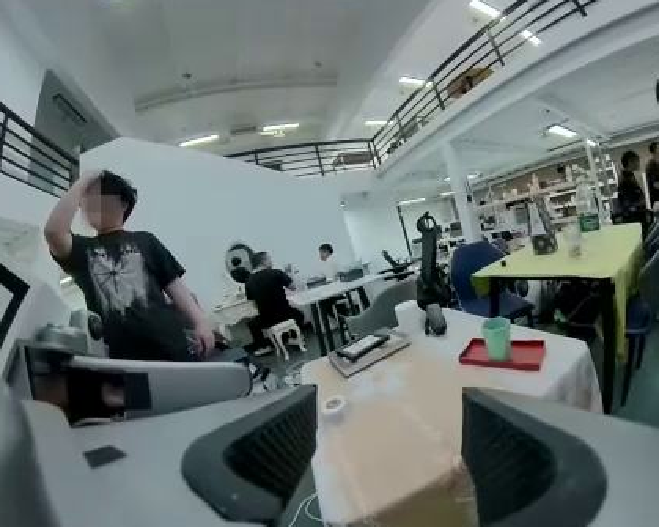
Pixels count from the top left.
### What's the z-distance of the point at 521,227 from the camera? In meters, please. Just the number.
2.62

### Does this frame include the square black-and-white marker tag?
No.

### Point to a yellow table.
590,250

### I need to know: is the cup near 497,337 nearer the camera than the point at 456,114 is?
Yes.

